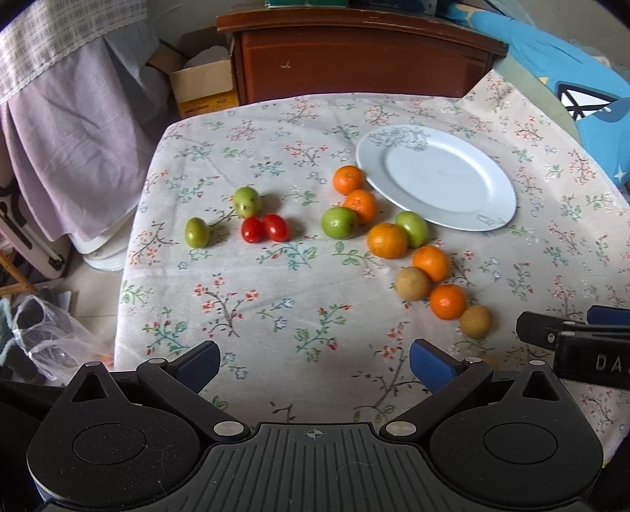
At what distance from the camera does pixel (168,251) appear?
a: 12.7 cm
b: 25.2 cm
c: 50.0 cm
b
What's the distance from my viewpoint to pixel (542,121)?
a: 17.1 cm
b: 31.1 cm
b
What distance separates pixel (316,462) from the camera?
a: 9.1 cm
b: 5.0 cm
b
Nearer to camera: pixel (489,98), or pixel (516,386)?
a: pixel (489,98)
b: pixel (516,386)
b
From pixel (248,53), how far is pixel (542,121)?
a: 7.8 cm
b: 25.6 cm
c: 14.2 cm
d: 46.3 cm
d
